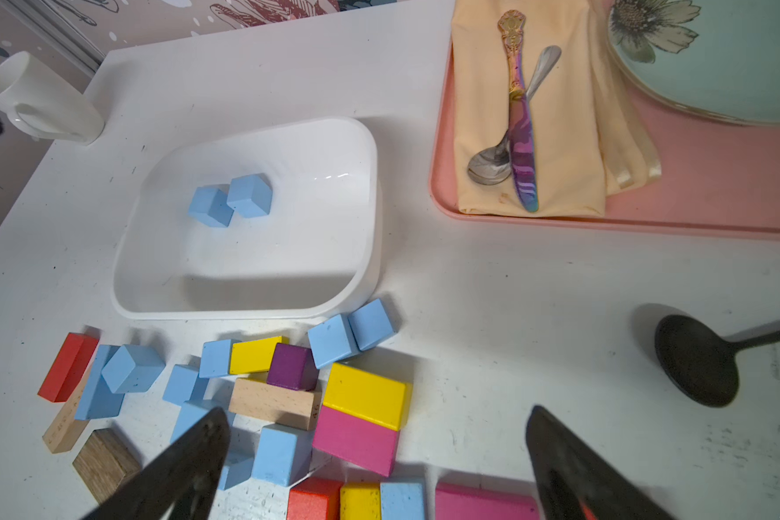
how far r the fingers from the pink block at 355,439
137 mm

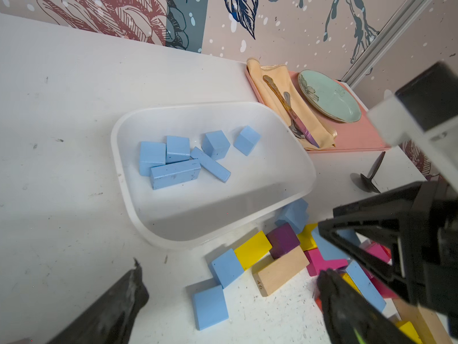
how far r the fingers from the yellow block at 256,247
154 mm

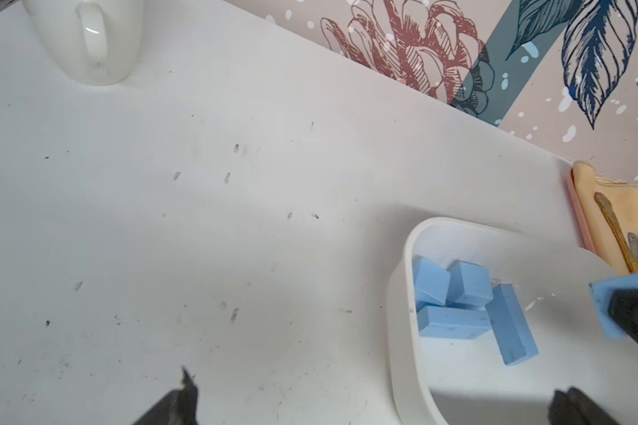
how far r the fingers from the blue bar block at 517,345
272 mm

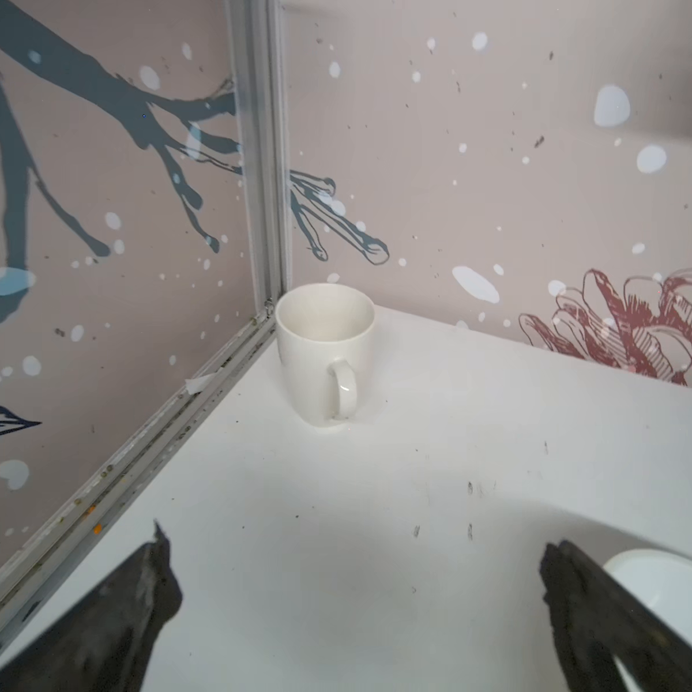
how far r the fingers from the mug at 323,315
262 mm

